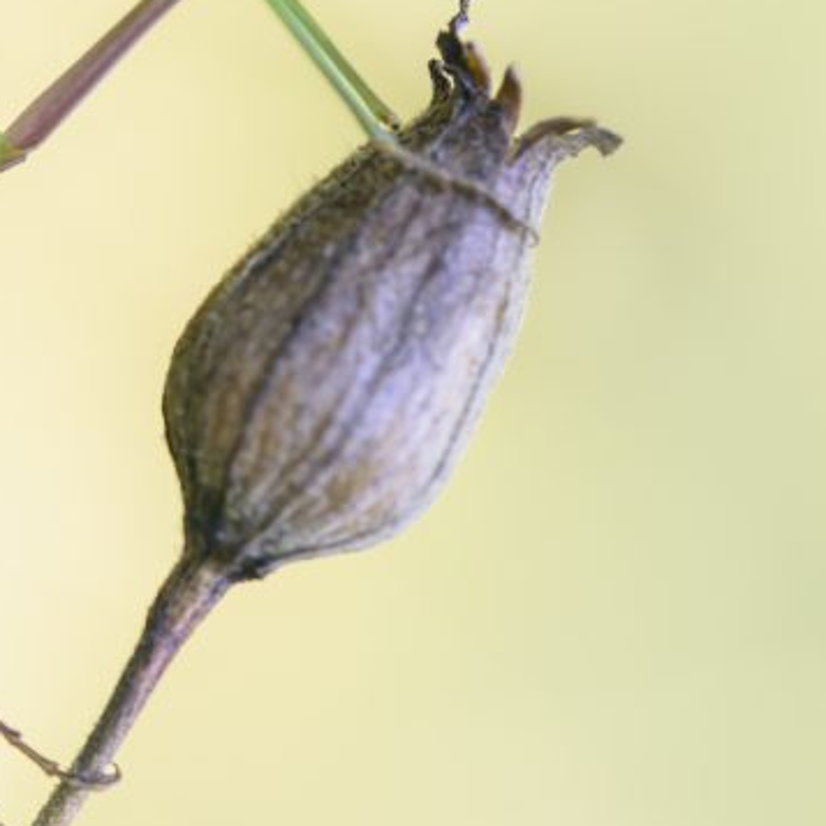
Operator: How much distance lies between the poppy seed capsule at (364, 329) and the point at (232, 350), point to point?
Robot: 0.004 m
Operator: I'd like the distance from the camera to the poppy seed capsule at (364, 329).
Robot: 0.107 m
Operator: From where this photo was taken, how far away is the point at (440, 389)?
Robot: 0.107 m
Operator: Camera-to-point at (487, 227) range?
Robot: 0.109 m
Operator: Would you say the point at (211, 422) sits under 0.3 m away from the camera?
Robot: yes
Operator: At what distance from the camera does the point at (232, 350) appear?
Robot: 0.108 m
